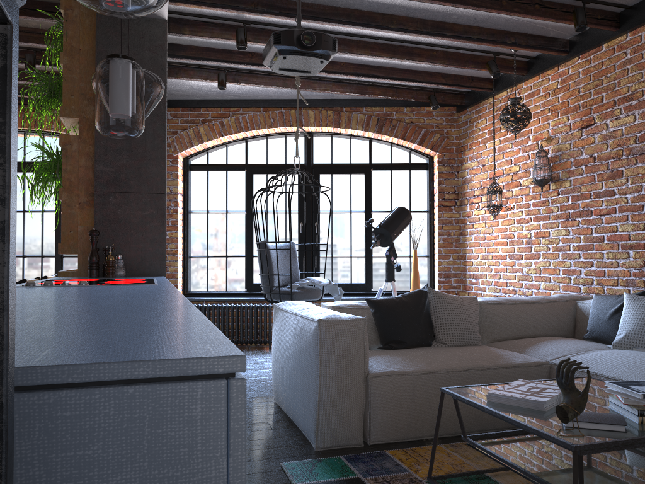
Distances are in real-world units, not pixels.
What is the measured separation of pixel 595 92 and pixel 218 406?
458cm

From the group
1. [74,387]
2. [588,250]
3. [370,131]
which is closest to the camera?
[74,387]

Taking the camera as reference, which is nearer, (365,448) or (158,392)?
(158,392)

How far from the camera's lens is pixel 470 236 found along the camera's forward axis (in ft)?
19.7

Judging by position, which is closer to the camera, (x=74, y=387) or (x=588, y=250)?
(x=74, y=387)

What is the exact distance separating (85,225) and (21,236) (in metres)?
40.5

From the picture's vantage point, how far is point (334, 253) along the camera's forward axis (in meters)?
44.1

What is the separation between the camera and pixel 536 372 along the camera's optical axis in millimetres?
3105

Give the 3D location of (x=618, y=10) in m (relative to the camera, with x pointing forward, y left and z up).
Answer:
(4.02, -2.13, 1.69)

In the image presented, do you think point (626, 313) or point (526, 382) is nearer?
point (526, 382)

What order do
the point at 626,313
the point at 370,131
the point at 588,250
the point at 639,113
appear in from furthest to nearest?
the point at 370,131, the point at 588,250, the point at 639,113, the point at 626,313

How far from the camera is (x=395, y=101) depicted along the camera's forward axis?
621cm

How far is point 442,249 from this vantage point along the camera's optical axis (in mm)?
6210

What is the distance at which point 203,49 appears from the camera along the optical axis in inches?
184

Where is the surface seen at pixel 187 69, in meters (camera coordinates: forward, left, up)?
(5.15, 1.25, 1.62)

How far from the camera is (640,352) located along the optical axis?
307 centimetres

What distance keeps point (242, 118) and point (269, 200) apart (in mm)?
38100

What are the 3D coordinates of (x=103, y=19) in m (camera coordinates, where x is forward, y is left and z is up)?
(3.32, 1.30, 1.34)

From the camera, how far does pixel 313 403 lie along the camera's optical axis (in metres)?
2.77

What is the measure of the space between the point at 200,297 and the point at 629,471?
4923 millimetres

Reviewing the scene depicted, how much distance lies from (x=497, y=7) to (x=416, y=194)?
40.4 metres

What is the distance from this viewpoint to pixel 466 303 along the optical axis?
3.63 metres

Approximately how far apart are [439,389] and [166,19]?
2.70m
